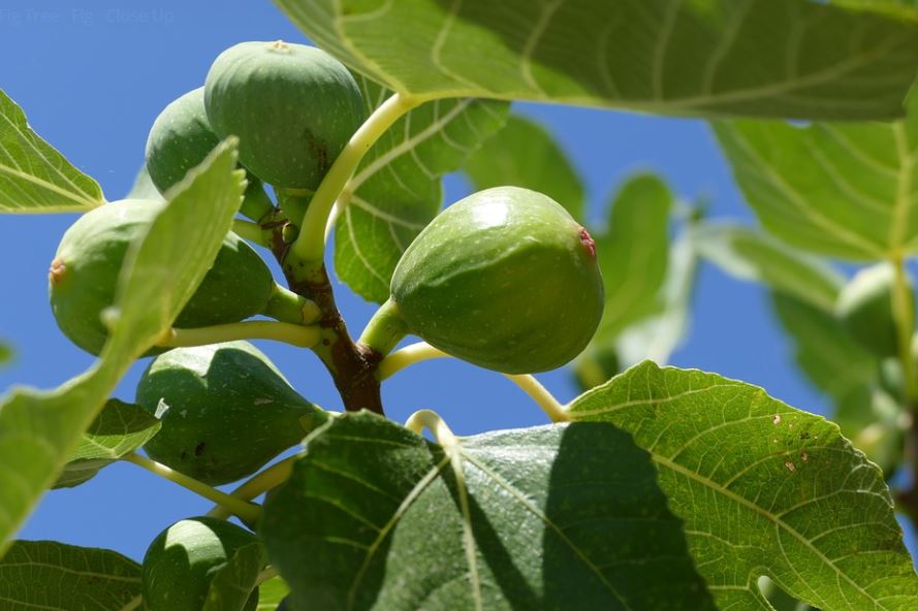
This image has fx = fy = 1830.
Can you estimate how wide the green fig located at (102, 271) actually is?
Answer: roughly 3.4 cm
